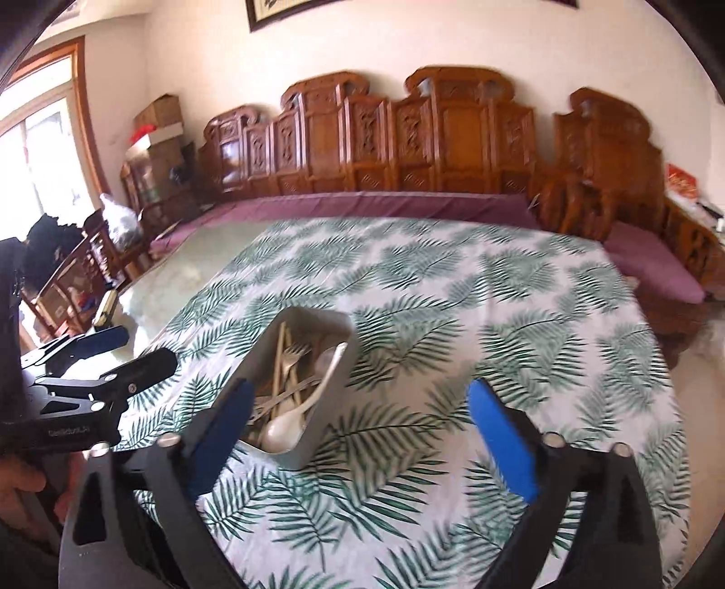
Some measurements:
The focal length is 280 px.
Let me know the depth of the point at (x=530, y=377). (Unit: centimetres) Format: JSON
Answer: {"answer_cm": 31.0}
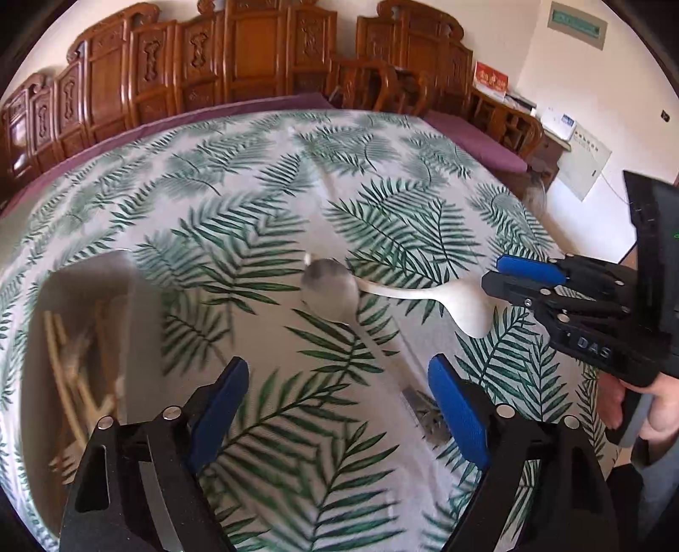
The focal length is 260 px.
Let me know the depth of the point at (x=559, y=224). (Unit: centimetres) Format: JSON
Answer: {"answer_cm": 119.5}
